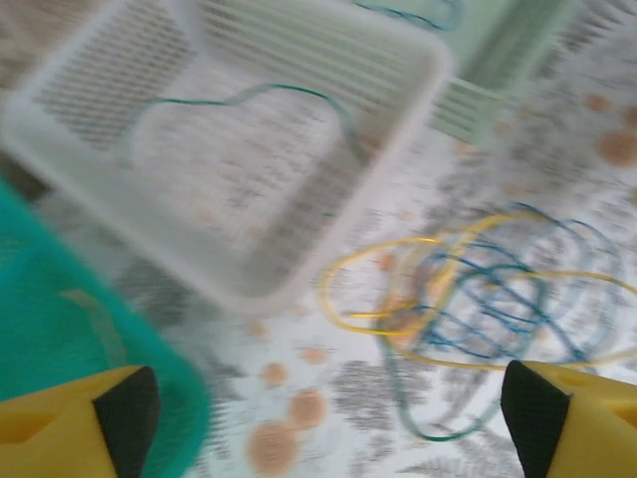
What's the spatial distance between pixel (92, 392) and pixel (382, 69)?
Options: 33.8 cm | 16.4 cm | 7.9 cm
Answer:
33.8 cm
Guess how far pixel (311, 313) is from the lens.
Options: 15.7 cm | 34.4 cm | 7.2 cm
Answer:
34.4 cm
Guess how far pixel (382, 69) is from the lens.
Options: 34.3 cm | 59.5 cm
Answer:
34.3 cm
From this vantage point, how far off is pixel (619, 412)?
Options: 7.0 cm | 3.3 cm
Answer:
7.0 cm
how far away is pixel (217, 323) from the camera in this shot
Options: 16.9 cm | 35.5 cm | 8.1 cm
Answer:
35.5 cm
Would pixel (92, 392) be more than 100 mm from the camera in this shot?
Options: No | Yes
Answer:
No
